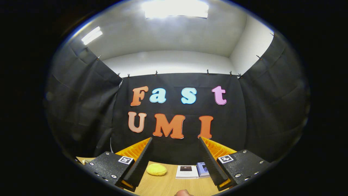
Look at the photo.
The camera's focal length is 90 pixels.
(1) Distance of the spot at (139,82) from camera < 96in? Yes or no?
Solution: yes
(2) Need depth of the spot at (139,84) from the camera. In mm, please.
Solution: 1420mm, roughly.
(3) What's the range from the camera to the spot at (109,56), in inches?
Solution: It's about 91.2in away.
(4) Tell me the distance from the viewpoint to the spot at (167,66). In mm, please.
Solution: The spot at (167,66) sits about 2139mm away.
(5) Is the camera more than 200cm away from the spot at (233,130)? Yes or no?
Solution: no
